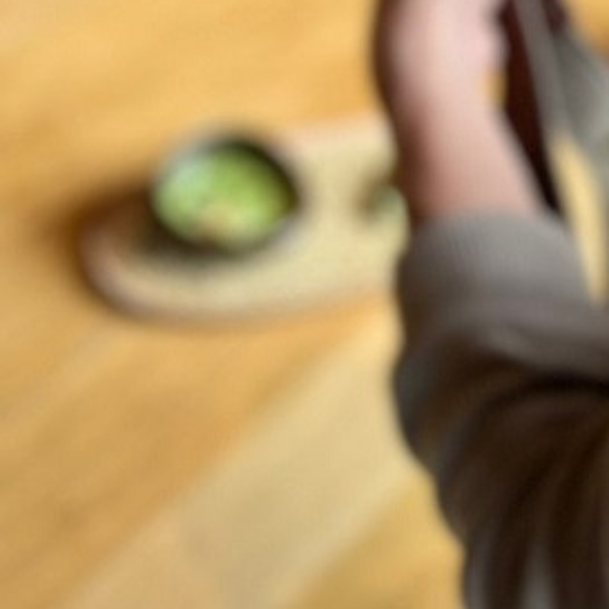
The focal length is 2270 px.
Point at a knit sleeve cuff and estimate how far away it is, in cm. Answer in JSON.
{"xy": [489, 264], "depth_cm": 102.4}
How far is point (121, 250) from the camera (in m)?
1.162
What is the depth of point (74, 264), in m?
1.160
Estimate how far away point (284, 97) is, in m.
1.263
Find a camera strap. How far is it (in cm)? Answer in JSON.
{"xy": [594, 132], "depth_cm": 117.1}
